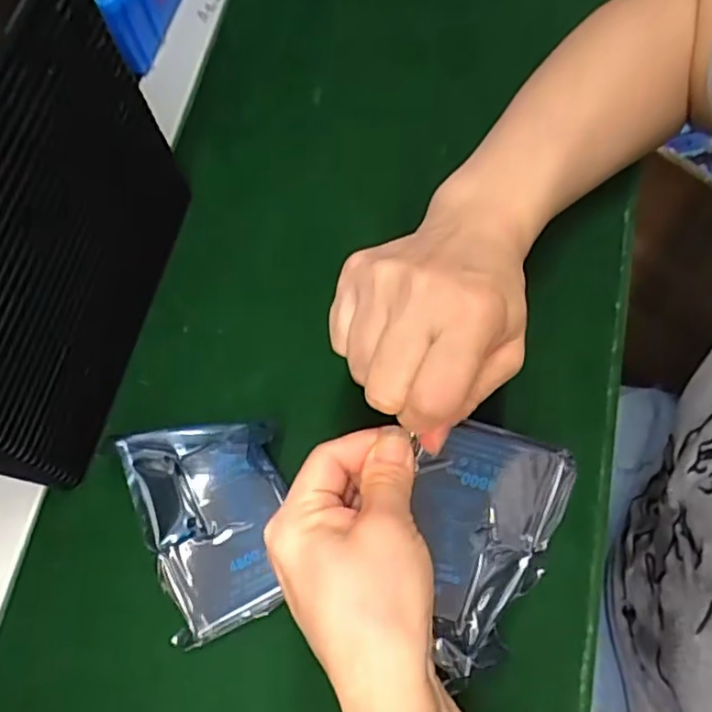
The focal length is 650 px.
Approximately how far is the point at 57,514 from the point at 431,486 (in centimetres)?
21.2

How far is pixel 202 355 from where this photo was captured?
387mm

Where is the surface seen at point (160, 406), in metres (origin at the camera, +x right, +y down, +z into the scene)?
(-0.114, 0.030, 0.375)

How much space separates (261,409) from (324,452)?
95 mm

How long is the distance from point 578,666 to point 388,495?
5.31 inches

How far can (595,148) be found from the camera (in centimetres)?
34.5

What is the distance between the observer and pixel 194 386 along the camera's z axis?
14.96 inches

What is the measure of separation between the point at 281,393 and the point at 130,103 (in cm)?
17.7

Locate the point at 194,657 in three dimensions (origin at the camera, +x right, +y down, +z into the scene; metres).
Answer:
(-0.081, 0.152, 0.312)

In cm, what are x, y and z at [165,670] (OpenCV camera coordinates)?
(-9.7, 15.9, 31.4)

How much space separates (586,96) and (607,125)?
20mm

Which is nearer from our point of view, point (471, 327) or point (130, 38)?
point (471, 327)

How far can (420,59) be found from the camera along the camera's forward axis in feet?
1.663

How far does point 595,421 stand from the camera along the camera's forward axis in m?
0.343

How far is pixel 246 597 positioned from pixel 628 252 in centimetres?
29.1

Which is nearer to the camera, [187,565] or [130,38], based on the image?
[187,565]

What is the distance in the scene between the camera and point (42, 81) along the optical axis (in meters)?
0.291

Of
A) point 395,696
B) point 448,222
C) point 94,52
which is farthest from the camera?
point 94,52

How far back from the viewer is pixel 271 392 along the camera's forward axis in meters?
0.363

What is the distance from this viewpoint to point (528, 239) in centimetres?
30.9

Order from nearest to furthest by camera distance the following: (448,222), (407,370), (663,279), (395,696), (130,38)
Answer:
(395,696)
(407,370)
(448,222)
(130,38)
(663,279)

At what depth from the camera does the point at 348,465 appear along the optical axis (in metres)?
0.280

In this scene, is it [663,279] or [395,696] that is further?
[663,279]
